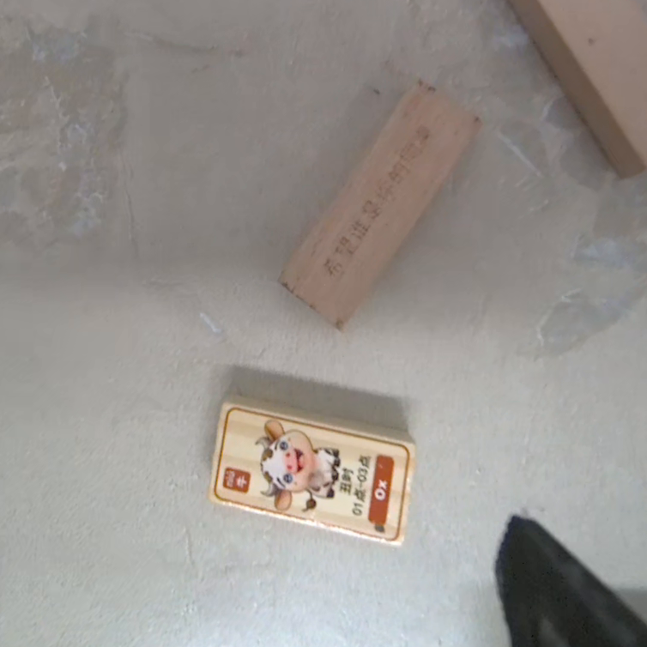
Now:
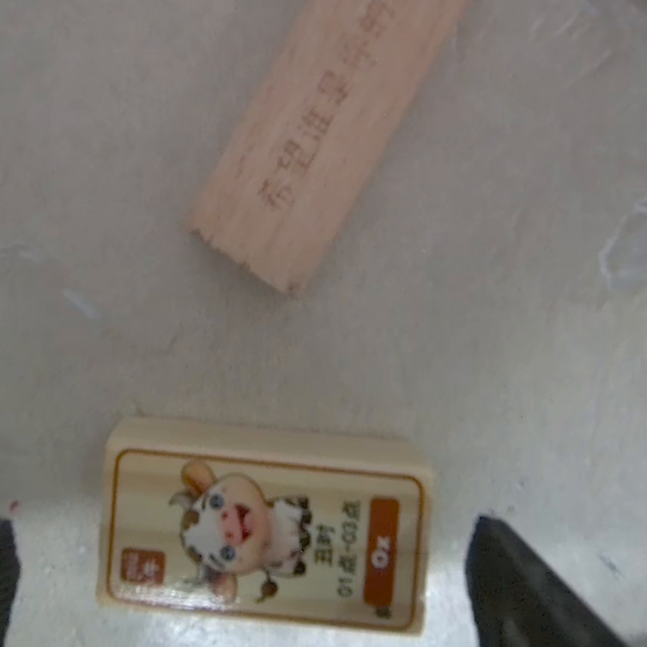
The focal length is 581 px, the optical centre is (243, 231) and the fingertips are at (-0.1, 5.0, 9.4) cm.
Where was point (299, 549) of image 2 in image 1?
[331, 481]
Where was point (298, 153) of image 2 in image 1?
[347, 245]
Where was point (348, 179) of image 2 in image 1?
[376, 263]
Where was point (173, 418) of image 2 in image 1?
[260, 398]
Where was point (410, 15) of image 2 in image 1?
[418, 173]
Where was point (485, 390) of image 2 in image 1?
[458, 405]
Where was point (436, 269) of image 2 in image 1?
[431, 324]
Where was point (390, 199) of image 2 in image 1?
[404, 277]
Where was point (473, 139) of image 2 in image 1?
[458, 245]
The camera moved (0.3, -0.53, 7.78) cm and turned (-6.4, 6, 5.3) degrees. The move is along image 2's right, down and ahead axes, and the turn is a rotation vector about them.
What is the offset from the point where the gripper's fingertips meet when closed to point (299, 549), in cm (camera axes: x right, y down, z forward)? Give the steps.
Match in image 1: (331, 481)
Lens distortion: small
Corrected for the turn = (331, 481) rotated by (6.4, -6, -5.3) degrees = (286, 399)
Parallax in y = 399 - 549 = -150 px
Pixels from centre = 399 - 231 = 168 px
Depth = (focal length * move down - pixels from centre * move ahead) / parallax = (581 * (-0.53) - 168 * 7.78) / (-150) = (-307.93 - 1307.04) / (-150) = -1614.97 / (-150) = 10.8 cm
Right of the camera: about 1.0 cm
Down from the camera: about 5.5 cm
From the fingertips = (right, down, depth) - fingertips = (1.0, 5.5, 10.8) - (-0.1, 5.0, 9.4) = (1.1, 0.5, 1.4) cm
Would the fingertips close on that exact spot? maybe
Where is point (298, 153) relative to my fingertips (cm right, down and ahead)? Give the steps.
Match in image 1: (347, 245)
Lens distortion: small, but non-square pixels can throw off triangulation
Depth: about 10.3 cm
Right of the camera = (x - centre x) * depth / focal length = (298 - 243) * 10.3 / 581 = 1.0 cm
Down from the camera = (y - centre y) * depth / focal length = (153 - 231) * 10.3 / 581 = -1.4 cm
From the fingertips = (right, down, depth) - fingertips = (1.0, -1.4, 10.3) - (-0.1, 5.0, 9.4) = (1.1, -6.4, 0.9) cm
Would the fingertips close on that exact spot? no
